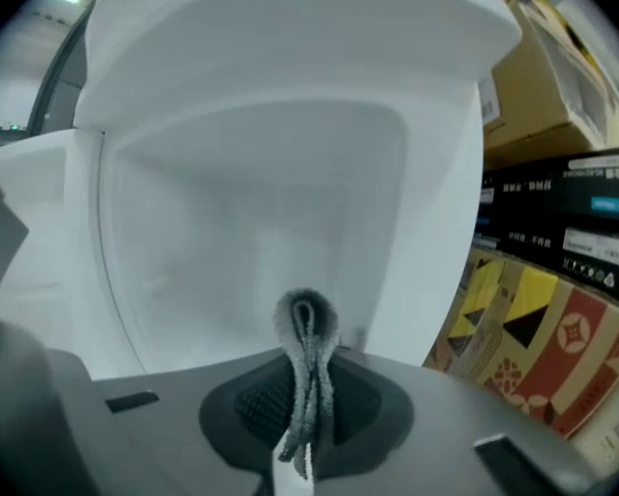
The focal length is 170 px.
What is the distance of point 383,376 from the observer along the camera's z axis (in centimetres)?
5.9

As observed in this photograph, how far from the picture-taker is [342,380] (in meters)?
0.069

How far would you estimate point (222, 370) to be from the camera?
61 millimetres

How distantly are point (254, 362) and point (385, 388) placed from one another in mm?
60

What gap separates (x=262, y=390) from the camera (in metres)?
0.059

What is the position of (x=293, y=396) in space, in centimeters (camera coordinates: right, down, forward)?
(-0.9, 8.2, 7.6)

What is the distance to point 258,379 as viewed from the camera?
0.059 metres

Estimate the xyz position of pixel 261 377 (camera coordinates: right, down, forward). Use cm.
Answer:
(-2.0, 5.5, 6.0)

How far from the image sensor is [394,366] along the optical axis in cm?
6.5

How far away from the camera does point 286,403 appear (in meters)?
0.072

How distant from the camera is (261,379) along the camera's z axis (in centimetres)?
5.9
